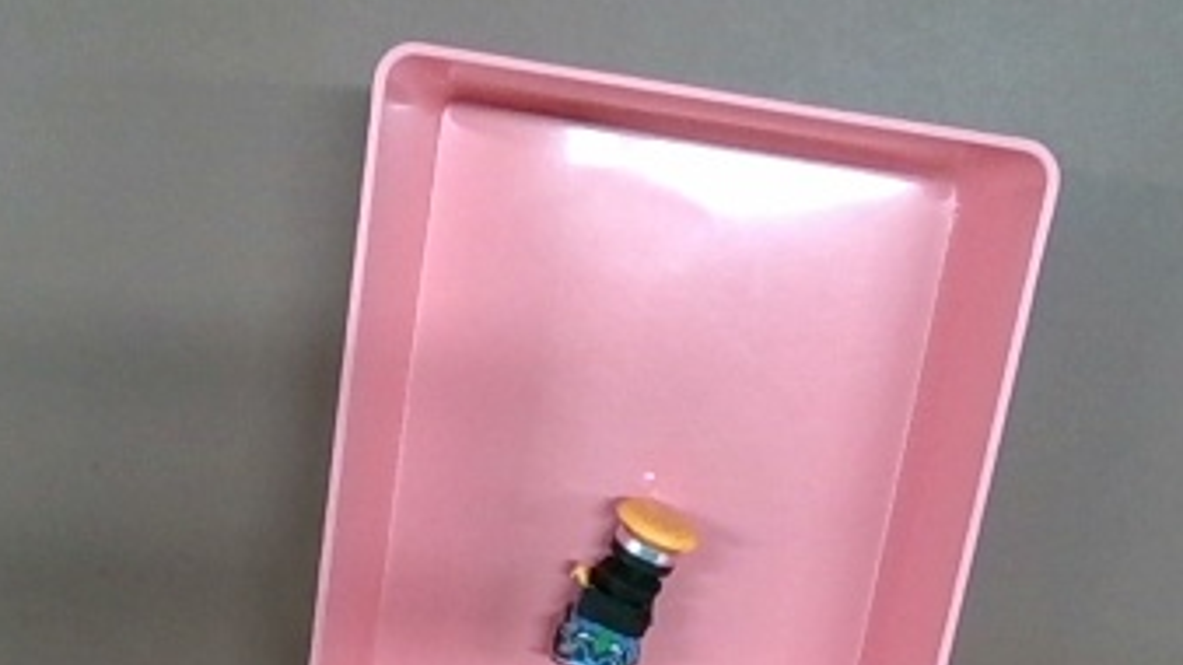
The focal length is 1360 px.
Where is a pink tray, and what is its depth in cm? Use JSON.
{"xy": [736, 306], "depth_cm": 57.8}
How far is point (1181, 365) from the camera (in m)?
0.576
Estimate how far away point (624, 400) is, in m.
0.590
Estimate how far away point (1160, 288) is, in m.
0.568
